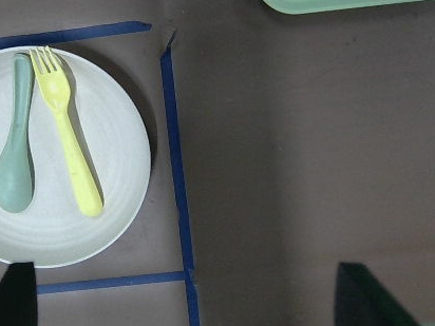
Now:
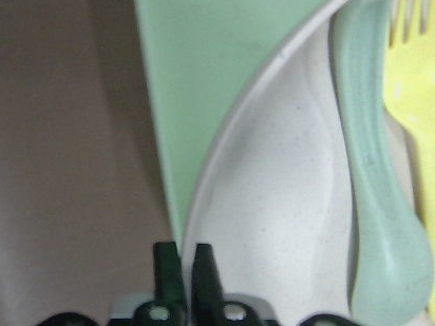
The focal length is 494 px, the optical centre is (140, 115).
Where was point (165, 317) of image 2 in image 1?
on the gripper
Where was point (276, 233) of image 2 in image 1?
out of view
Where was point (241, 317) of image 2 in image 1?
on the gripper
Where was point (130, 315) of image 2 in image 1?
on the gripper
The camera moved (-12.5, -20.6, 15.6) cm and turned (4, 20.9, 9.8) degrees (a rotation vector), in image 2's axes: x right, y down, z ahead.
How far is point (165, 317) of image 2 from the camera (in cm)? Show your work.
Same point in image 1: it moves with the camera, so can't triangulate
Estimated depth: about 10.8 cm
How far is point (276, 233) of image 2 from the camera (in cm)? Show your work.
Same point in image 1: out of view, so can't triangulate
Estimated depth: about 18.2 cm
